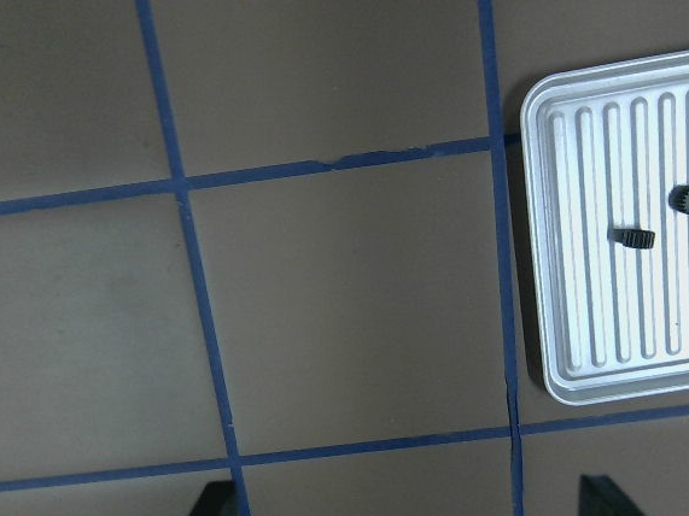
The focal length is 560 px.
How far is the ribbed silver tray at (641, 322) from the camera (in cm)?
43.6
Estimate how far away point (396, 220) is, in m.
0.43
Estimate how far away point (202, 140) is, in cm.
41.8
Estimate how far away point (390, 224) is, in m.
0.43
